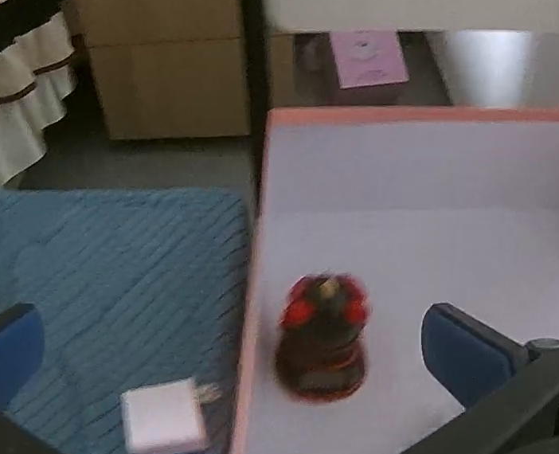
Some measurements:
* **the surface at x=434, y=424 depth:** 0.41m
* **depth reading for the surface at x=394, y=40:** 1.25m
* **the surface at x=360, y=46 depth (from camera):** 1.24m
* **the surface at x=28, y=298 observed depth:** 0.50m
* **range to the surface at x=162, y=278:** 0.51m
* **est. distance the surface at x=394, y=40 to the surface at x=132, y=164:** 0.63m
* **the surface at x=203, y=76 depth from viewpoint:** 1.11m
* **the surface at x=132, y=164 z-depth:** 1.22m
